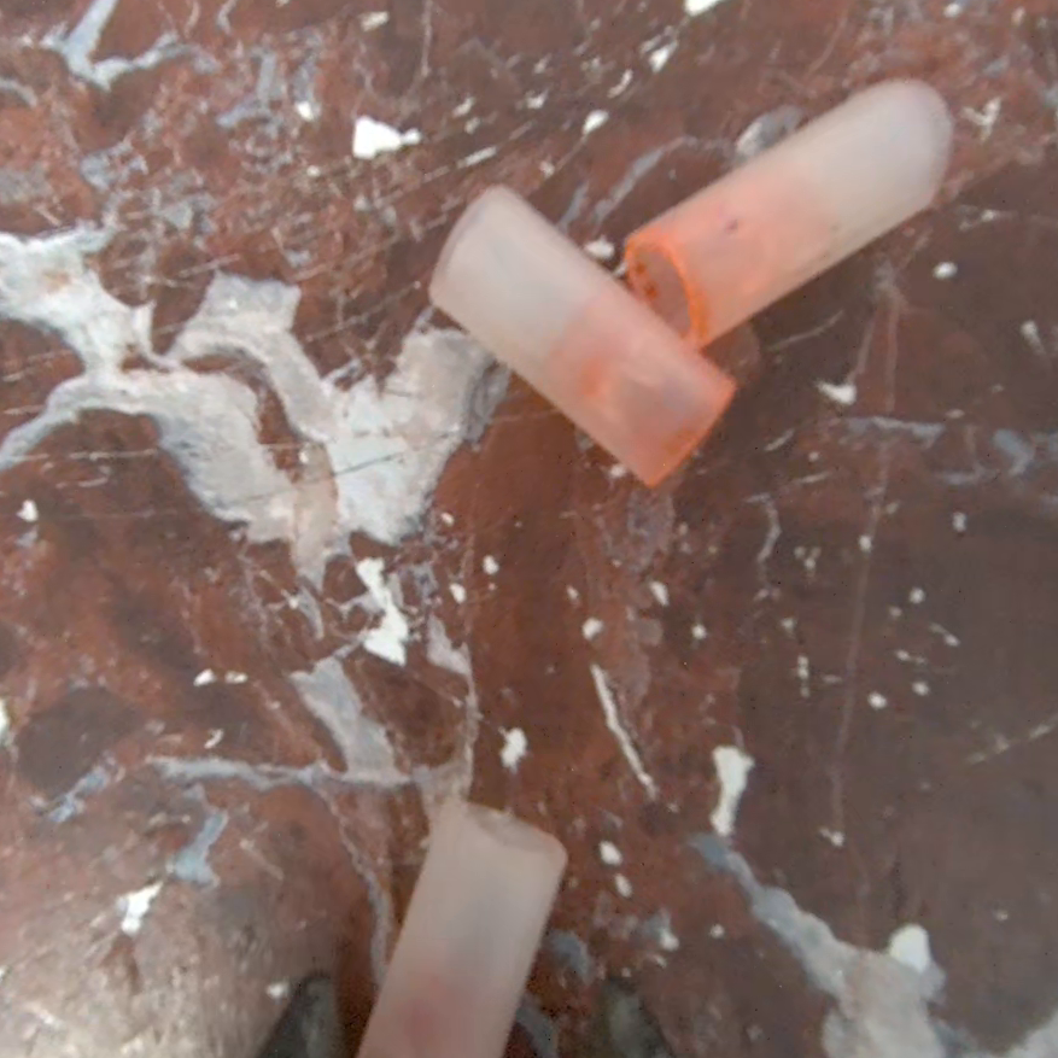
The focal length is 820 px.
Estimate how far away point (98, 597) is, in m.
0.10
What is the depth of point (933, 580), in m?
0.10
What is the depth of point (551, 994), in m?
0.10
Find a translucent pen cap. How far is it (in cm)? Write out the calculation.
Position in the image: (851, 176)
Endpoints: (648, 302), (949, 114)
Size in pixels = sqrt((949 - 648)^2 + (302 - 114)^2) = 355 px
True size ≈ 4.1 cm
Depth = focal length * true size / size in pixels = 820 * 4.1 / 355 = 9.5 cm
